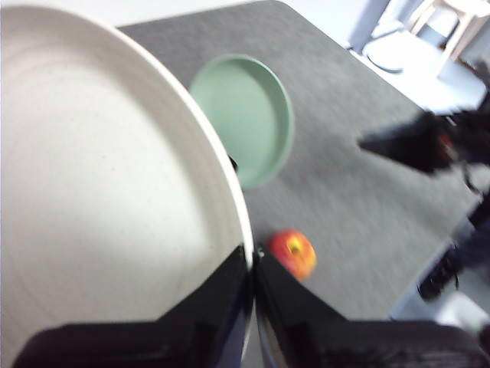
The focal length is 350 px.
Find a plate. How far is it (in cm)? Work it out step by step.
Position in the image: (242, 97)
Edge pixels: (219, 58), (280, 168)
Size in the image = √((280 - 219)² + (168 - 58)²) = 126 px
True size ≈ 18.9 cm
Distance = focal length · true size / size in the image = 350 · 18.9 / 126 = 52.5 cm
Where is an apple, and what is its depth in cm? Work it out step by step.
Position in the image: (289, 245)
Edge pixels: (276, 233), (312, 269)
Size in the image = √((312 - 276)² + (269 - 233)²) = 51 px
True size ≈ 6.9 cm
Distance = focal length · true size / size in the image = 350 · 6.9 / 51 = 47.4 cm
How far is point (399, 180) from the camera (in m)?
0.700
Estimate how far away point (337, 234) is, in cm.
58.4
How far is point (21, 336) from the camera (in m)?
0.177
